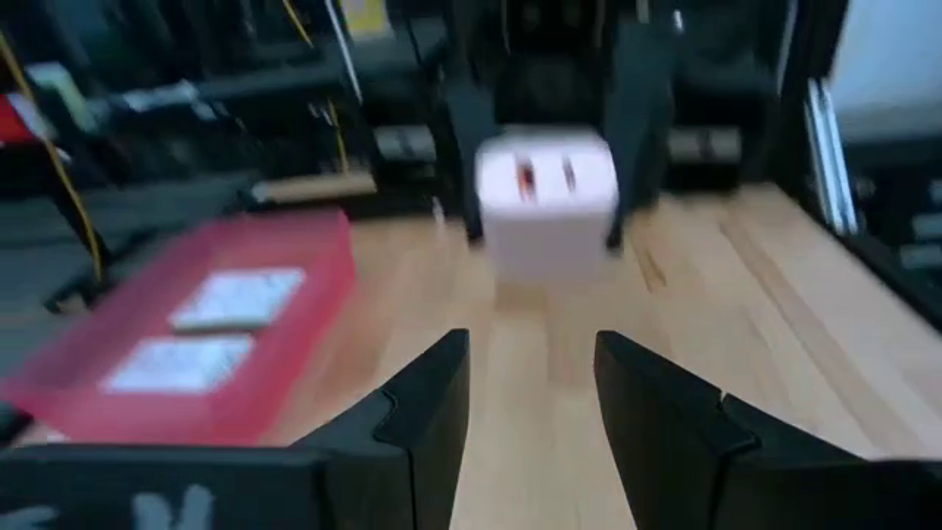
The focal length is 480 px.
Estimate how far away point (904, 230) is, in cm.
56.5
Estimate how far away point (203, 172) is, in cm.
337.9
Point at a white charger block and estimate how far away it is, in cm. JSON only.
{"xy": [548, 220], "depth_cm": 14.6}
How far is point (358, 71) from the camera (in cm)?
84.3
